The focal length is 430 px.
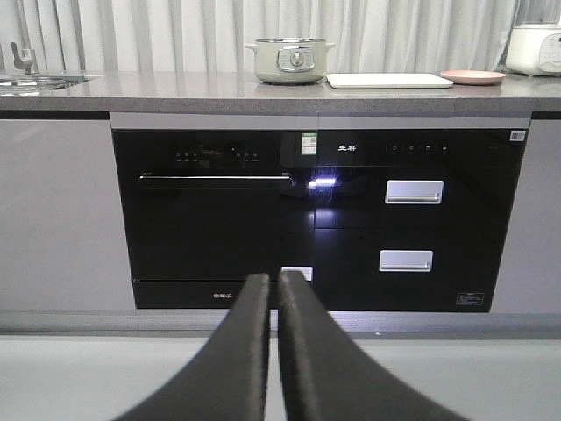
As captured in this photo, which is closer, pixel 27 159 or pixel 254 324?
pixel 254 324

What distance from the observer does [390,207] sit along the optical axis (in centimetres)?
131.4

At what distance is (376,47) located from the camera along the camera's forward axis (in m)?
1.725

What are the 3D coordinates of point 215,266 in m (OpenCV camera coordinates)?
(-0.177, 0.240, 1.394)

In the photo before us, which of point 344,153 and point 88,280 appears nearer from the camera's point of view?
point 344,153

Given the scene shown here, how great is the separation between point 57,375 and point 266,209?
2.664 feet

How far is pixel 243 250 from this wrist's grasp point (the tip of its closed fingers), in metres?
1.264

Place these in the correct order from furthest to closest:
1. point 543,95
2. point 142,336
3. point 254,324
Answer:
point 142,336
point 543,95
point 254,324

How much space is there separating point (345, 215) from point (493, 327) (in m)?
0.666

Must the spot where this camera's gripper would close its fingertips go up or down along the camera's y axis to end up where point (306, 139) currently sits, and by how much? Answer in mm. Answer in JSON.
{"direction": "up", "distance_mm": 180}

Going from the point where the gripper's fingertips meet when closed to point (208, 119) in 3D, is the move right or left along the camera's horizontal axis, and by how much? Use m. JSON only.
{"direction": "left", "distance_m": 0.174}

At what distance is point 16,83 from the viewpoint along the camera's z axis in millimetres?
1411

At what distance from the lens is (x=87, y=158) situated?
126.2 centimetres

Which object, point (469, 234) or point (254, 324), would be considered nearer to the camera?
point (254, 324)

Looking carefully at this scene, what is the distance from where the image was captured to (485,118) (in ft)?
3.959

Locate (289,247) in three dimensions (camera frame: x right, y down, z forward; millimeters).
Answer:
(61, 178, 1368)

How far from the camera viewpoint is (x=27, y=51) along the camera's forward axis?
5.414 feet

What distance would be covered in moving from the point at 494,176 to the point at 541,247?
29.6cm

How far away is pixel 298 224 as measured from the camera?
1.336 metres

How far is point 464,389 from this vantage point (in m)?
1.280

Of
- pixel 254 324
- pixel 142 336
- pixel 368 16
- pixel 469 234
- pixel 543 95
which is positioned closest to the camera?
pixel 254 324

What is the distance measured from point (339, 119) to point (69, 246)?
91.9cm

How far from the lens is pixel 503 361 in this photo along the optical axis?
4.537 feet

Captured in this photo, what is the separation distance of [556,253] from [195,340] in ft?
3.908

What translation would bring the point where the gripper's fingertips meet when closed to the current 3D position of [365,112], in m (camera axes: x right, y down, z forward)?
(0.261, -0.247, 1.077)

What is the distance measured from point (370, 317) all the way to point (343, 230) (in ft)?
1.140

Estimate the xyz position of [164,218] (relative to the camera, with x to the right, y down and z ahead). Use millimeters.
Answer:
(-324, 84, 1330)
